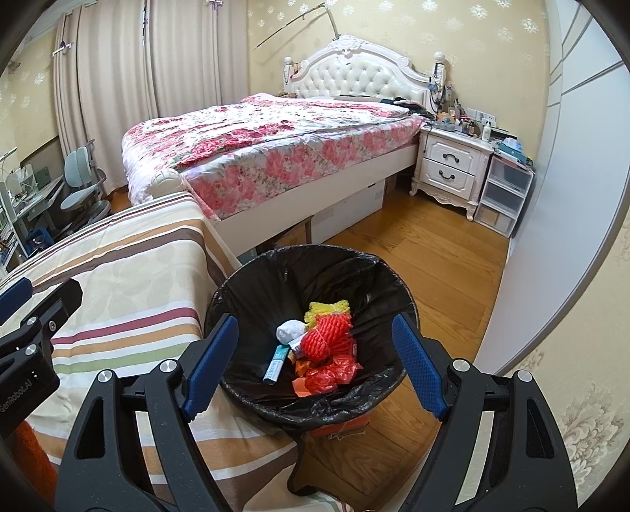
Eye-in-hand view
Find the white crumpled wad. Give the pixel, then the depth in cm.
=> (290, 330), 35.1cm
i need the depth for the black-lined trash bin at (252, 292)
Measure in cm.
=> 35.4
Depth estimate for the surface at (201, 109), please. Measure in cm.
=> 228.2
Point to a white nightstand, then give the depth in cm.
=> (453, 166), 135.4cm
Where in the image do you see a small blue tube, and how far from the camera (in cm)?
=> (275, 364), 30.4cm
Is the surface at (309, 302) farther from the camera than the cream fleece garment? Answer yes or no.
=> No cream fleece garment in view
